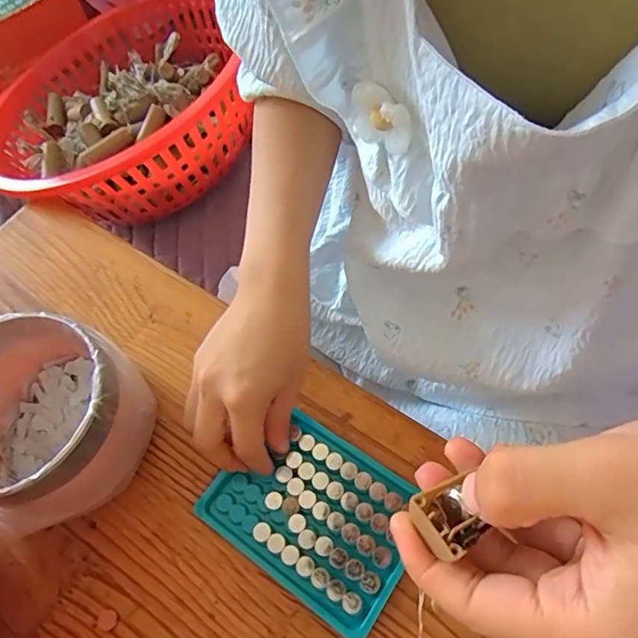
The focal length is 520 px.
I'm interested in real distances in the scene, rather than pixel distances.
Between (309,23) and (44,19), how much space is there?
583mm

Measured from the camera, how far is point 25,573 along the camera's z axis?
1.122ft

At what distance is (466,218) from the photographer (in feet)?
0.822

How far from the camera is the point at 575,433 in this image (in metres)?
0.364

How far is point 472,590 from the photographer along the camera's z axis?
0.480ft

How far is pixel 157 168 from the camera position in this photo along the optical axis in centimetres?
49.1

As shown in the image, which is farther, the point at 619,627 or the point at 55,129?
the point at 55,129

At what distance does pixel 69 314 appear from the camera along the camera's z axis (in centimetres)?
43.1

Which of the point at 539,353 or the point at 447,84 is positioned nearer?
the point at 447,84

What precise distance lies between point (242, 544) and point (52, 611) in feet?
0.412

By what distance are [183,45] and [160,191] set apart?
9.53 inches

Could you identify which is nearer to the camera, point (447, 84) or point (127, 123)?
point (447, 84)

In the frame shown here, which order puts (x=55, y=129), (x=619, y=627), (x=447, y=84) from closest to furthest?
(x=619, y=627) → (x=447, y=84) → (x=55, y=129)

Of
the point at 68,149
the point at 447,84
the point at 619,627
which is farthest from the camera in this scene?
the point at 68,149

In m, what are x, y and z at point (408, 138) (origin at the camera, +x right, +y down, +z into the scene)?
(0.044, -0.088, 0.255)

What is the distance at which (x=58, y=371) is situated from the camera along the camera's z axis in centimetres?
37.6

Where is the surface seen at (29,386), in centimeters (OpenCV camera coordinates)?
(-21.0, 4.9, 37.9)

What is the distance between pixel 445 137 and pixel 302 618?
0.922 ft

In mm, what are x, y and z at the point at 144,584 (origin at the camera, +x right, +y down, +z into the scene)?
(-111, 169, 329)

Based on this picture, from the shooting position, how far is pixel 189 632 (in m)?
0.314

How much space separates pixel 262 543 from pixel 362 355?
0.541 ft

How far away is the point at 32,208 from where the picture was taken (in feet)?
1.587

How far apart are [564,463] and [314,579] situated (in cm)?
22.5
